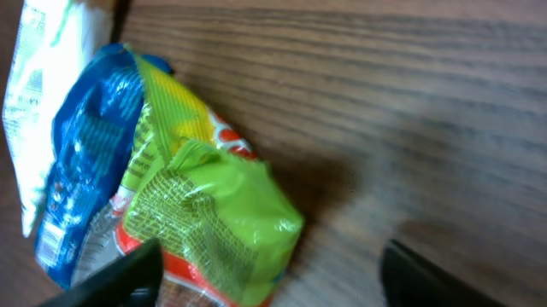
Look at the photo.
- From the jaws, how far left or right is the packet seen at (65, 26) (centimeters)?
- My estimate is 13.9 centimeters to the left.
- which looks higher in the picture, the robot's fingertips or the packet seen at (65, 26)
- The packet seen at (65, 26) is higher in the picture.
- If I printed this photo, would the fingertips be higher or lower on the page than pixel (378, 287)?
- In the photo, the fingertips appear higher than pixel (378, 287).
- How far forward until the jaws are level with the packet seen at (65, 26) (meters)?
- 0.130 meters in the pointing direction.
